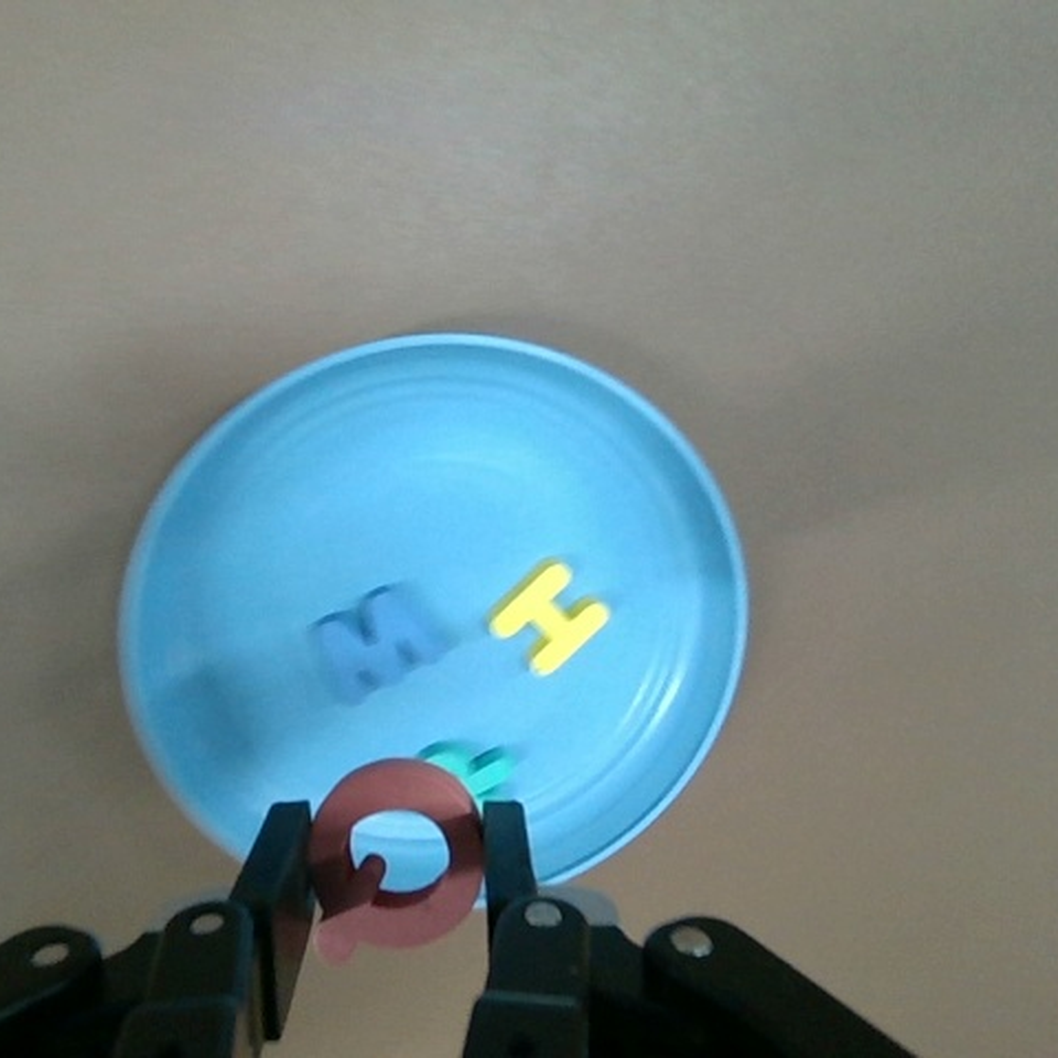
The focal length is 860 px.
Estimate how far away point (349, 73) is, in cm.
24.3
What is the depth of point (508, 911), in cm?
11.8
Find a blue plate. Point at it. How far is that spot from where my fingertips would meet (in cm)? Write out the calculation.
Where the fingertips would meet: pixel (396, 843), depth ~ 16.4 cm
Blue plate: pixel (331, 549), depth ~ 27.7 cm
Forward = object depth - fingertip depth = 27.7 - 16.4 = 11.3 cm
Right of the fingertips ~ -2.8 cm
Down from the fingertips ~ -5.4 cm
Total distance = sqrt(forward**2 + right**2 + down**2) = sqrt(11.3**2 + (-2.8)**2 + (-5.4)**2) = 12.8 cm
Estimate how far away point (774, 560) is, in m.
0.302
